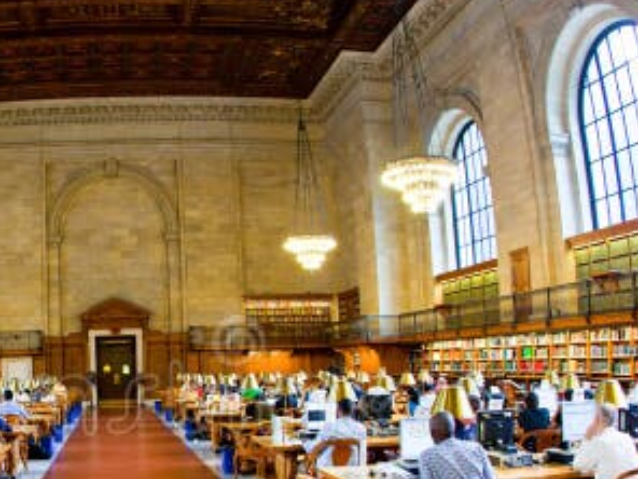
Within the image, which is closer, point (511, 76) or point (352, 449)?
point (352, 449)

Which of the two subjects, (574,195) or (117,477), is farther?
(574,195)

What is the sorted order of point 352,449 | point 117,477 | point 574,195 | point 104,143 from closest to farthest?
1. point 352,449
2. point 117,477
3. point 574,195
4. point 104,143

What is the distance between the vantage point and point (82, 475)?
8.97 metres

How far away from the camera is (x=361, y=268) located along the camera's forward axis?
946 inches

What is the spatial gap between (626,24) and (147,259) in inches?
582

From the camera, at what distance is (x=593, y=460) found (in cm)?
535

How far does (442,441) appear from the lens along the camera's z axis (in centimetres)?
477

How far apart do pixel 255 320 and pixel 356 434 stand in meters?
18.9

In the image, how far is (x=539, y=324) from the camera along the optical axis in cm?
1618

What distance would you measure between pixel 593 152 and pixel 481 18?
4471 mm

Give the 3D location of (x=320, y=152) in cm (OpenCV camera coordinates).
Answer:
(-35, -296, 2721)

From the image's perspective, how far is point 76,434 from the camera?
1449 centimetres

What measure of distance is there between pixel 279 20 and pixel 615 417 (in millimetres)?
16245

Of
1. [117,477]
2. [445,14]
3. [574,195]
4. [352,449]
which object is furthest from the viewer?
[445,14]

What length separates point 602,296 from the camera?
1483cm

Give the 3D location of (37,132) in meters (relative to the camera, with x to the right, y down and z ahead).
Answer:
(-10.06, -3.92, 24.03)

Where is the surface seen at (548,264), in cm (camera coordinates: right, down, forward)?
(460, 77, 1735)

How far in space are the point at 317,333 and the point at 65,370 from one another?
901cm

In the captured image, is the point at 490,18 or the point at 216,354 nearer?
the point at 490,18

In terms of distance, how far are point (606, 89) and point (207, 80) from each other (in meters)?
11.9

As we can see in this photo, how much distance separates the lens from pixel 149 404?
22445mm

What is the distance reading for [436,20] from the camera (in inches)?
839
